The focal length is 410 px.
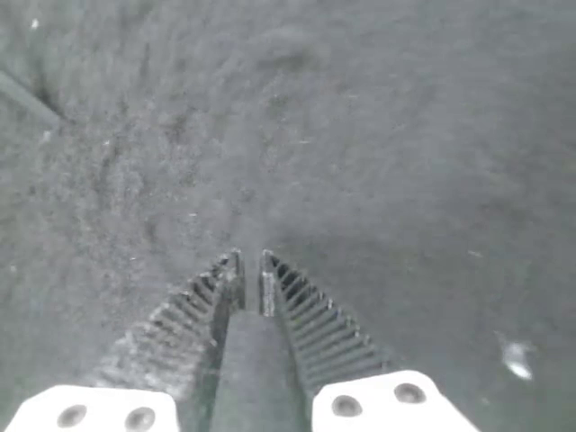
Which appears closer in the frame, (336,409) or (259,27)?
(336,409)

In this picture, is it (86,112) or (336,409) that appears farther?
(86,112)

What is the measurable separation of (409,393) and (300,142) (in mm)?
84

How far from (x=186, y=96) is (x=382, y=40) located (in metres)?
0.07

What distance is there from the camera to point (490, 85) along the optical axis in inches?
5.29

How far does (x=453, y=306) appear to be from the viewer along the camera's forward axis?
0.14m

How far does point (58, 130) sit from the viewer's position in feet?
0.46

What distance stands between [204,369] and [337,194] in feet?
0.24

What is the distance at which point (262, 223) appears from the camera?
5.44 inches

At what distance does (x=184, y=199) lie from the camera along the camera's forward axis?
5.48 inches

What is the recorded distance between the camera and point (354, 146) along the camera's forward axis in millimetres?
136

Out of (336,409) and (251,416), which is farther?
(251,416)

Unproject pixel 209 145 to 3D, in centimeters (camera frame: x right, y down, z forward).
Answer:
(-2.5, -2.2, 13.8)

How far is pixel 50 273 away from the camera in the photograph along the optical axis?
142 mm

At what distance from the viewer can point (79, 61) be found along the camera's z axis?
14.0 centimetres

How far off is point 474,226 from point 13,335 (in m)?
0.16

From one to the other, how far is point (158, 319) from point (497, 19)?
13.8 centimetres

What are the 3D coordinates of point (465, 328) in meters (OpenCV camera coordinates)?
(0.060, 0.039, 0.136)

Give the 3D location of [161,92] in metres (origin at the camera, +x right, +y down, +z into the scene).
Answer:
(-0.041, -0.040, 0.139)

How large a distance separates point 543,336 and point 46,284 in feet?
0.55

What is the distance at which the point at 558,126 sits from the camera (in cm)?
13.4
